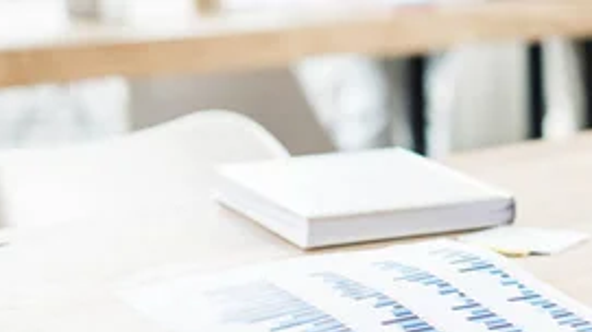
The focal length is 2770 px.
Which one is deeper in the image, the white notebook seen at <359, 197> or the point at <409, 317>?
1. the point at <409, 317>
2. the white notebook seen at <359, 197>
2.

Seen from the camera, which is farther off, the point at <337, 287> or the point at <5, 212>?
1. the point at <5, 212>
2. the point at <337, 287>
1.

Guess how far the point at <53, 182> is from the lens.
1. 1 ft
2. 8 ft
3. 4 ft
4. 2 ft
2.

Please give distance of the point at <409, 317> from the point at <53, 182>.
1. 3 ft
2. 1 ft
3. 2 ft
1.

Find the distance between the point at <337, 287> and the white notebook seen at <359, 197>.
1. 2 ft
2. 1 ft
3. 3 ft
2.

